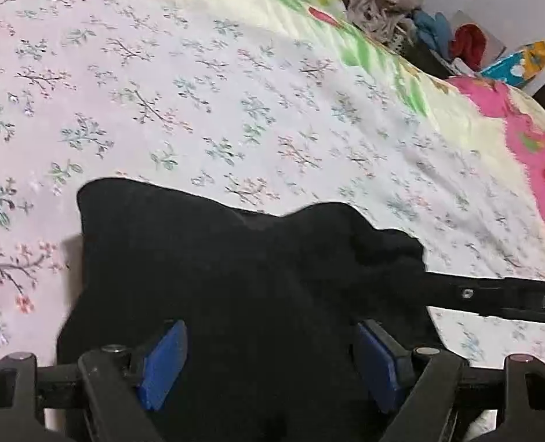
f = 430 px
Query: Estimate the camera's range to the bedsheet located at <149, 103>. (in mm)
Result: 366 mm
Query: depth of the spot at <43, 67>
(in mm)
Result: 321 mm
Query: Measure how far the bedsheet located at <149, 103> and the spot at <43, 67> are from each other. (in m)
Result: 0.105 m
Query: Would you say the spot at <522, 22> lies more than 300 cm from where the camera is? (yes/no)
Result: no
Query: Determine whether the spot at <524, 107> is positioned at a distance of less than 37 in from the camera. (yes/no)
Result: no
